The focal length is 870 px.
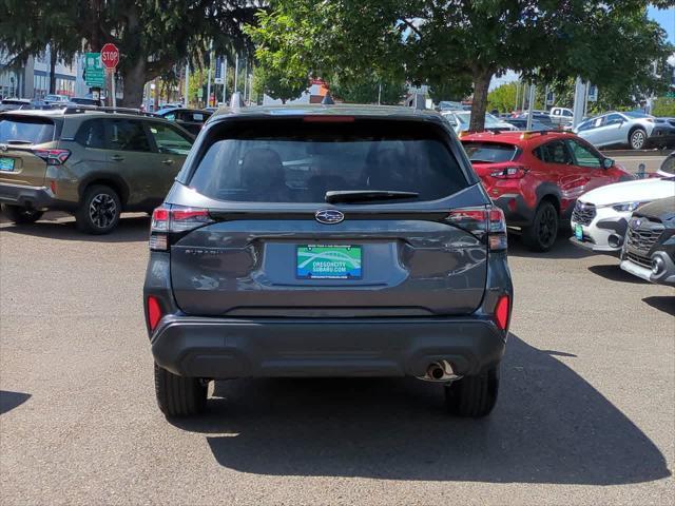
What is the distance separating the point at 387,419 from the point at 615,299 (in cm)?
499

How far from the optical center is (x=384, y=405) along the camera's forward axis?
5.57 meters

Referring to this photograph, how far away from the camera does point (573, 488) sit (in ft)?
14.2

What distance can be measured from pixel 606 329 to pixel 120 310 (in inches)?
179

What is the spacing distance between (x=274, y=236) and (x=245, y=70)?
25.4 metres

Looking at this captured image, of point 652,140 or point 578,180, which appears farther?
point 652,140

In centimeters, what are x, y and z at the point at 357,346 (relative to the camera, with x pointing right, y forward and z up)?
(10, 433, -47)

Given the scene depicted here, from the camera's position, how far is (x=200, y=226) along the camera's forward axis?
440cm

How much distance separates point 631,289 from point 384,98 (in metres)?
66.8

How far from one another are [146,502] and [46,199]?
8.82m

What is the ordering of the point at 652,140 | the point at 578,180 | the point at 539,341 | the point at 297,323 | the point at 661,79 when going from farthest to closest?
the point at 652,140
the point at 661,79
the point at 578,180
the point at 539,341
the point at 297,323

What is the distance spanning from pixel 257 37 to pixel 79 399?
14.3m

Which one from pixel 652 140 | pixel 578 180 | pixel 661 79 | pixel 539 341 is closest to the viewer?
pixel 539 341

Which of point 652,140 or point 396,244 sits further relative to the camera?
point 652,140

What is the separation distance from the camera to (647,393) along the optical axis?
19.7 ft

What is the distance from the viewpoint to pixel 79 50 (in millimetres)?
25484

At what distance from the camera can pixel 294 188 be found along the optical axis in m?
4.48

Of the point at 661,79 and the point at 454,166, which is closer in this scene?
the point at 454,166

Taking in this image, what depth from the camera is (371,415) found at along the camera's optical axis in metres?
5.38

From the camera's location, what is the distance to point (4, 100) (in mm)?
41312

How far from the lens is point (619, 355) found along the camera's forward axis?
701cm

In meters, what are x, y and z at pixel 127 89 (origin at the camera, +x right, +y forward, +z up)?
(-6.21, 25.56, 4.84)

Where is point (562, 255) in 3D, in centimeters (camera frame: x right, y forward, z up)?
(327, 1259, -4)
